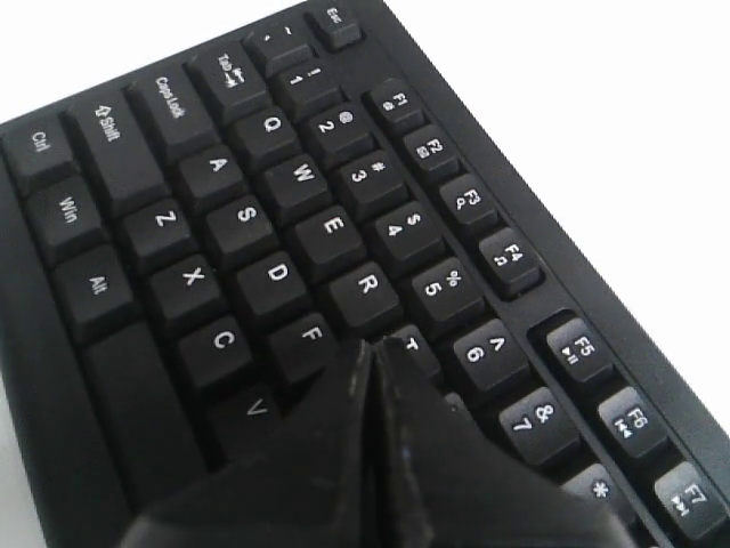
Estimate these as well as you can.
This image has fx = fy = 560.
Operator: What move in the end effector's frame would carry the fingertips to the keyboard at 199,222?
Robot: Left by 45 mm / up by 28 mm / forward by 44 mm
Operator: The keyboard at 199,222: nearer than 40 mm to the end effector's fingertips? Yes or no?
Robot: No
